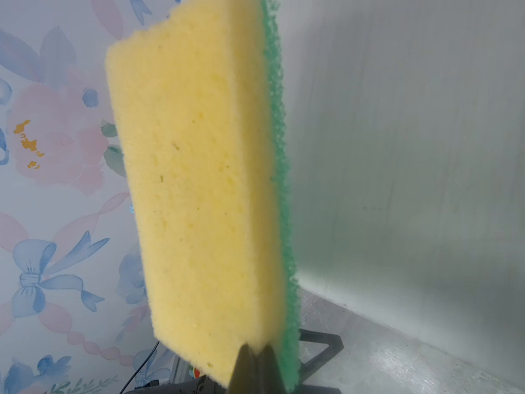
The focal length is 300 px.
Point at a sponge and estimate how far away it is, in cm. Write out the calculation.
Location: (195, 72)
Edges: (189, 0), (216, 381)
Span in pixels = √((216 − 189)² + (381 − 0)²) = 382 px
True span ≈ 11.7 cm
Distance from the camera = focal length × true span ÷ span in pixels = 300 × 11.7 ÷ 382 = 9.2 cm
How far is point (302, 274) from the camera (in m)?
0.135
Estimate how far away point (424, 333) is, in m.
0.097
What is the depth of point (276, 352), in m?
0.089
